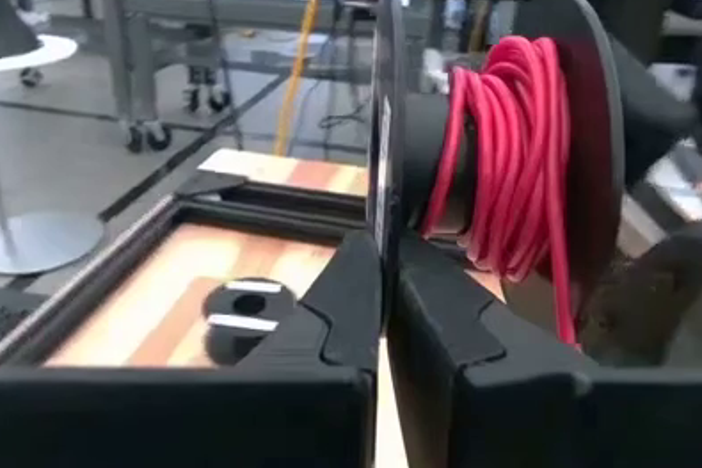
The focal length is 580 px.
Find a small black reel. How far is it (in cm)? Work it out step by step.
Location: (249, 303)
Edges: (206, 347), (272, 281)
Size in pixels = √((272 − 206)² + (347 − 281)²) = 93 px
Physical size ≈ 6.5 cm
Depth = focal length × physical size ÷ size in pixels = 580 × 6.5 ÷ 93 = 40.5 cm
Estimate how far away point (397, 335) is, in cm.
8.2
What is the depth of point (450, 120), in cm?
10.8
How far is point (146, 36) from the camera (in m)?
2.428
